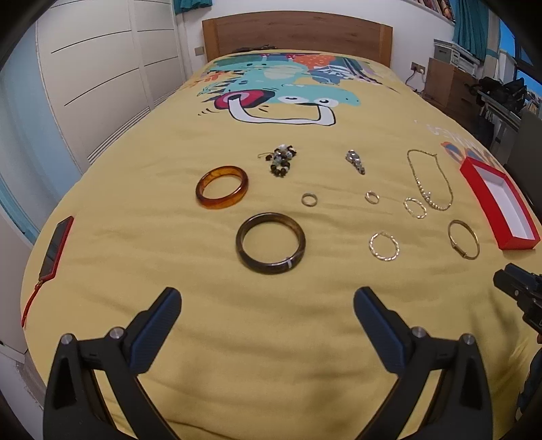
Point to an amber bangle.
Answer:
(222, 187)

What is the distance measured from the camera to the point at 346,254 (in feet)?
0.689

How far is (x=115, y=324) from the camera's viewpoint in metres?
0.167

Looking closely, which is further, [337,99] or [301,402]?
[337,99]

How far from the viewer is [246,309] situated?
0.182 m

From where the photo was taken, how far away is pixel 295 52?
103.4 cm

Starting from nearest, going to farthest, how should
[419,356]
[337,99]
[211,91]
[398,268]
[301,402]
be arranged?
[419,356], [301,402], [398,268], [337,99], [211,91]

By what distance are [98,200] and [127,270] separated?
0.771 ft

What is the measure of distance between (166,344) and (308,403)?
140 millimetres

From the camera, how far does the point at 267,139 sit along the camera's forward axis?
1.165 feet

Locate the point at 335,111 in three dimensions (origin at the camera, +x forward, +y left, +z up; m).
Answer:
(0.431, -0.165, 0.285)

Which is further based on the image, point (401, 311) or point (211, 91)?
point (211, 91)

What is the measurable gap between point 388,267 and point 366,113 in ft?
1.433

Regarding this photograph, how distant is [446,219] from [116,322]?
17.68 inches

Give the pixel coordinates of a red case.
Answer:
[504, 206]

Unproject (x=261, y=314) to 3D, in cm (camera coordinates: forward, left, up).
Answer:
(17.9, 0.6, -7.9)

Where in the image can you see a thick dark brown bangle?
[271,243]

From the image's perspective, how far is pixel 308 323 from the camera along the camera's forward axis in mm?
170

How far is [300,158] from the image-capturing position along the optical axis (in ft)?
1.029

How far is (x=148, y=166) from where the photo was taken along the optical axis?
359 mm

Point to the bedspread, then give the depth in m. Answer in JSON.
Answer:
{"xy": [271, 338], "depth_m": 0.165}
